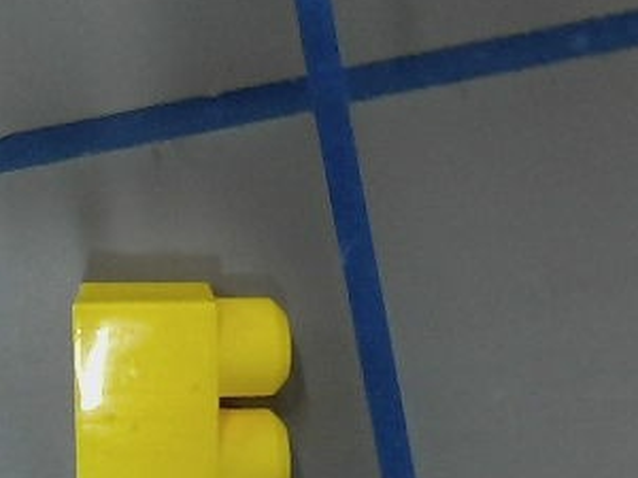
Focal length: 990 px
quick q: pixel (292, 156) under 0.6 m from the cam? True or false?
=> True
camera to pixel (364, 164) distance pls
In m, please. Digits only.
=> 0.282
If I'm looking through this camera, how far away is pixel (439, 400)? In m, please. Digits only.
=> 0.294
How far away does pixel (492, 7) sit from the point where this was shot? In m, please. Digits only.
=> 0.281
